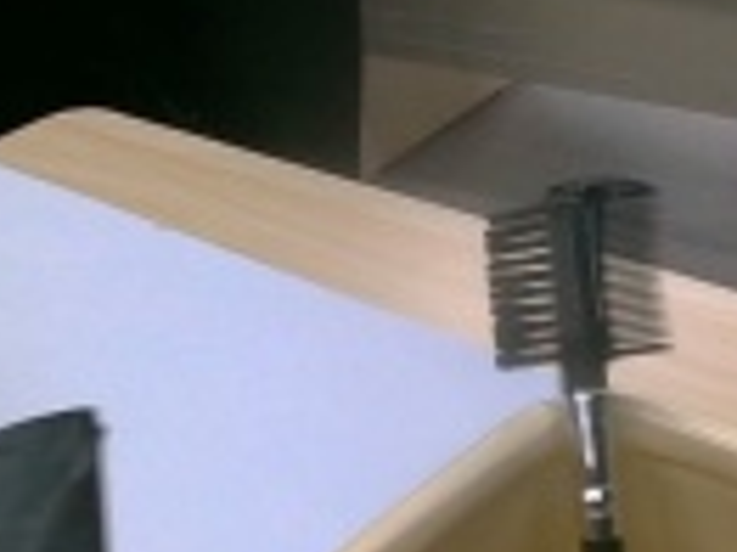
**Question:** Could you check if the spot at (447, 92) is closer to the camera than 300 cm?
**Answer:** Yes

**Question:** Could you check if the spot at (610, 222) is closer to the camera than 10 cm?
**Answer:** No

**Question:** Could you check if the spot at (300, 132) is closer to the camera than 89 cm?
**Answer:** No

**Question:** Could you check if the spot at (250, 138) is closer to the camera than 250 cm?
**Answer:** Yes

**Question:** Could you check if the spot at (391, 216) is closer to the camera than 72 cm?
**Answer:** Yes

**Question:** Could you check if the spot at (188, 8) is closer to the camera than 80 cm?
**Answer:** No

